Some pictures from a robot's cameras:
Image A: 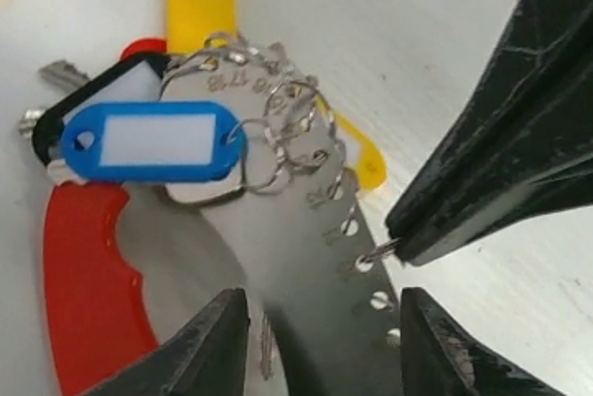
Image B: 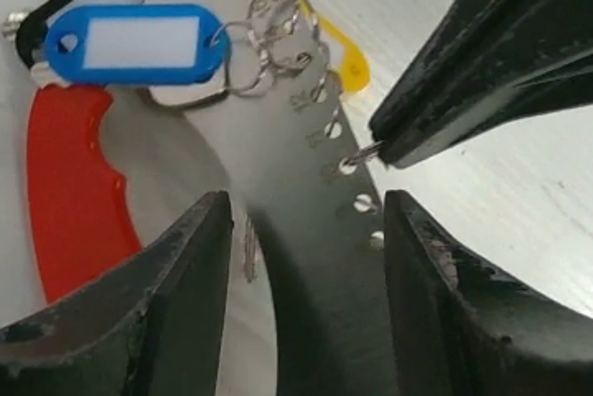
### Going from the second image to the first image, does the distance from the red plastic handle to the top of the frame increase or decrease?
increase

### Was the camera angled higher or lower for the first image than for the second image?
higher

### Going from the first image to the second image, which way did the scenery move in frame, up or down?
up

